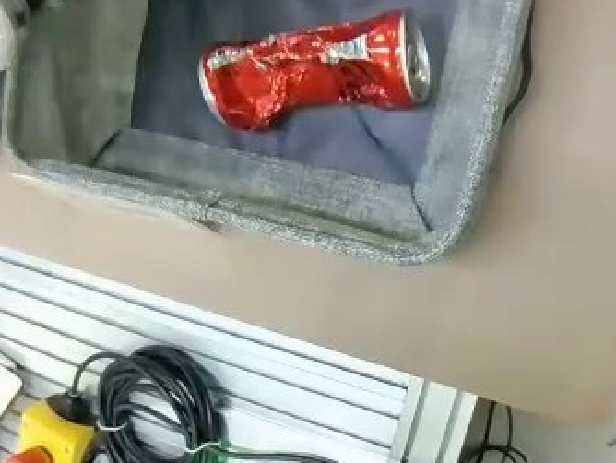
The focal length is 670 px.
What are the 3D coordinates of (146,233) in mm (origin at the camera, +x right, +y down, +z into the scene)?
(-113, 0, 463)

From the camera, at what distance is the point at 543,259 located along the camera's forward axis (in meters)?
0.375

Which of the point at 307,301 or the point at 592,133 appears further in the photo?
the point at 307,301

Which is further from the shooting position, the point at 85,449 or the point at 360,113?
the point at 85,449

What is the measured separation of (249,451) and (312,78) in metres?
0.375

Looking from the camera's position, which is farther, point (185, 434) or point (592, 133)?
point (185, 434)

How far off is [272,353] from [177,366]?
0.307ft

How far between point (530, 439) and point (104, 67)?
106.3 centimetres

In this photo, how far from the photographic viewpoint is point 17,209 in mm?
501

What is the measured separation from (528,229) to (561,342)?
71 millimetres

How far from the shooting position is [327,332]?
428 mm

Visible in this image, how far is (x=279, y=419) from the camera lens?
0.595m

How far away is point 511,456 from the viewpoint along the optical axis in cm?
115.2

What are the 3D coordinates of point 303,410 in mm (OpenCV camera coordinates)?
(-4, 160, 586)

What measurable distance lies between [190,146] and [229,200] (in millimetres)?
67

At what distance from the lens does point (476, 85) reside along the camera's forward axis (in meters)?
0.364

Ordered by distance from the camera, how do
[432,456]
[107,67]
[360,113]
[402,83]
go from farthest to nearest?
[432,456] > [107,67] > [360,113] > [402,83]

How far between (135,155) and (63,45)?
9.1 cm

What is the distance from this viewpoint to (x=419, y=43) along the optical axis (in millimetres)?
364

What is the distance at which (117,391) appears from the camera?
0.637m

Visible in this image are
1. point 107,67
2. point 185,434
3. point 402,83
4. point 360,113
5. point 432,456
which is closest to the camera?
point 402,83

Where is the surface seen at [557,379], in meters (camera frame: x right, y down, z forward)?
(0.153, 0.087, 0.381)

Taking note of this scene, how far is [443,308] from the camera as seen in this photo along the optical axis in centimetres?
40.0
